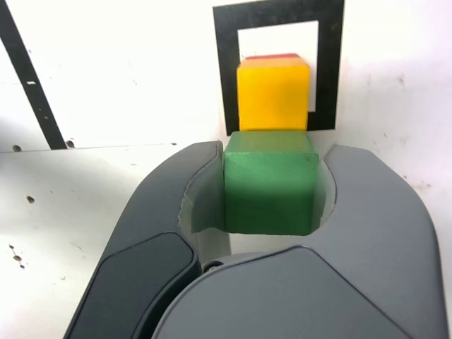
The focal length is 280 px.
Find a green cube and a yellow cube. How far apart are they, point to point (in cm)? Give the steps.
Green cube: pixel (270, 166), depth ≈ 10.6 cm
Yellow cube: pixel (272, 81), depth ≈ 15.0 cm
Offset in the image plane ≈ 4.8 cm
Depth offset = 15.0 - 10.6 = 4.4 cm
Straight-line distance = sqrt(offset in the image plane^2 + depth offset^2) = sqrt(4.8^2 + 4.4^2) = 6.5 cm
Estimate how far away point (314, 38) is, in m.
0.213
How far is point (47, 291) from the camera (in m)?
0.410
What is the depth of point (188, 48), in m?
0.227
